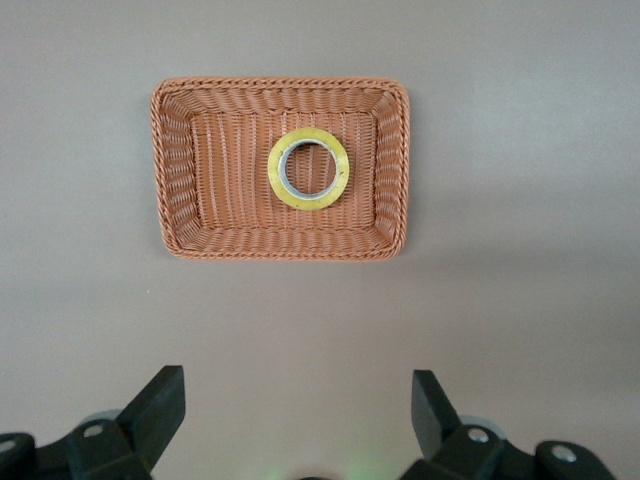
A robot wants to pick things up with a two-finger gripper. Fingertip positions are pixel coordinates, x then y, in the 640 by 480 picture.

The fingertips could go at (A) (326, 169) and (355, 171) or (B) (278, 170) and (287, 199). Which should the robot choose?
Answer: A

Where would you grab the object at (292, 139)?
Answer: [[309, 185], [311, 215]]

